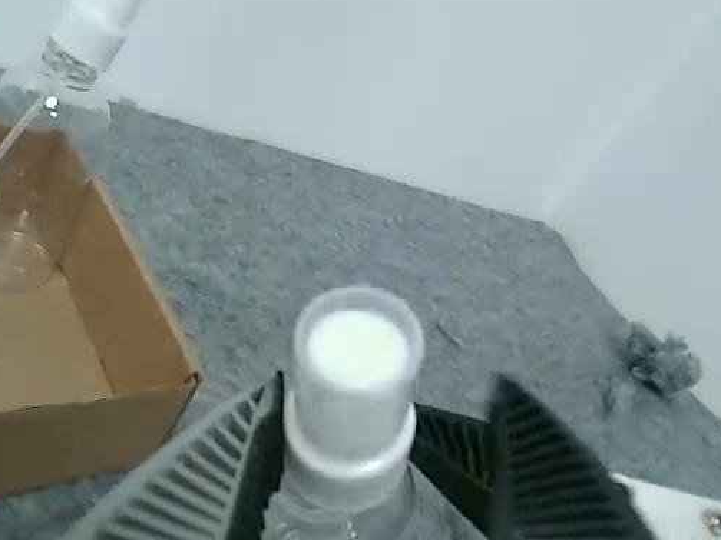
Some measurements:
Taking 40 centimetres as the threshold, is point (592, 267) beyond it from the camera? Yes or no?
Yes
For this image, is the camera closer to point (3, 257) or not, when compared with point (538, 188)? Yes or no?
Yes
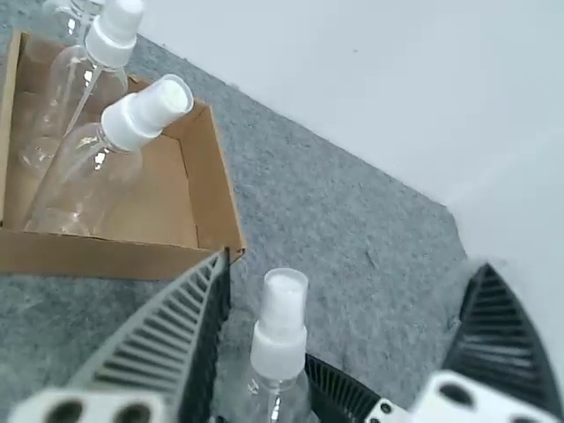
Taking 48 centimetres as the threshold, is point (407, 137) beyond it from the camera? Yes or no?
Yes
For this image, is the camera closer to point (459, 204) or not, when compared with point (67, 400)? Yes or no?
No
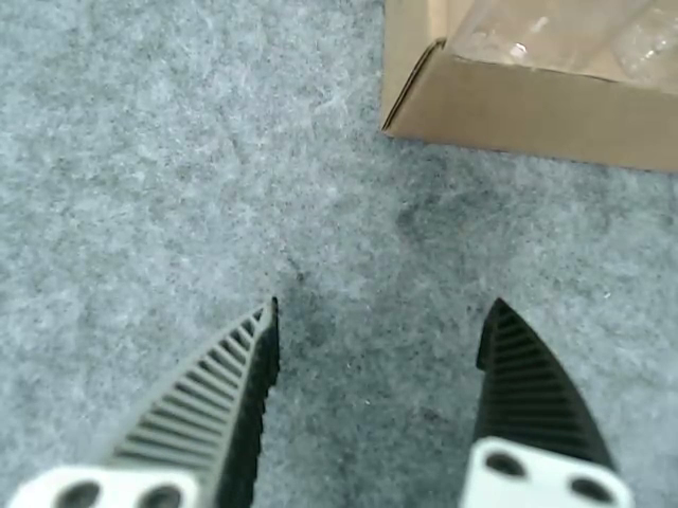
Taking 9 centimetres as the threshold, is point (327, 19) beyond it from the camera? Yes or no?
Yes
